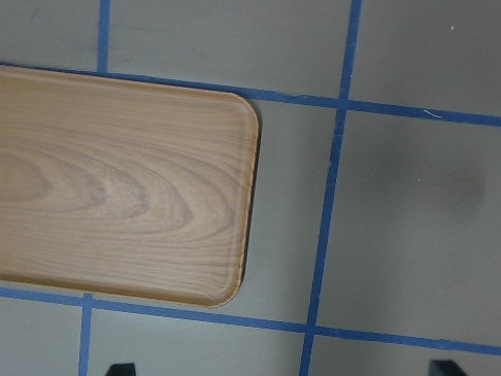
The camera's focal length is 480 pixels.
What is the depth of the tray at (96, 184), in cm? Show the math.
True size ≈ 22.4 cm
Opposite edges: (84, 289), (110, 80)
Size in pixels = √((110 − 84)² + (289 − 80)²) = 211 px
Distance = focal length × true size / size in pixels = 480 × 22.4 / 211 = 51.0 cm
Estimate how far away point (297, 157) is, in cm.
49.2
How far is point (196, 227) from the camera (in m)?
0.503
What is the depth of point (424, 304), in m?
0.513
